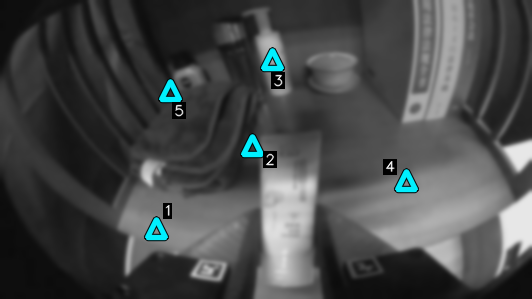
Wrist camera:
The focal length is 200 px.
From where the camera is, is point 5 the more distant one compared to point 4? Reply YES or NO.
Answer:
YES
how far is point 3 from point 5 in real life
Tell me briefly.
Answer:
Straight-line distance, point 5 to point 3: 10.0 in.
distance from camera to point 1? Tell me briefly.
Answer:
From the lens, point 1 is about 9.3 in away.
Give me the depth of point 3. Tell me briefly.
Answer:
The depth of point 3 is 12.4 in.
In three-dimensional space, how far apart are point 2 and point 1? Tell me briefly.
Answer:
Between point 2 and point 1, the distance is 8.0 in.
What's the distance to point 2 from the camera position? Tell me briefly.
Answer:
The distance from the camera to point 2 is 11.7 in.
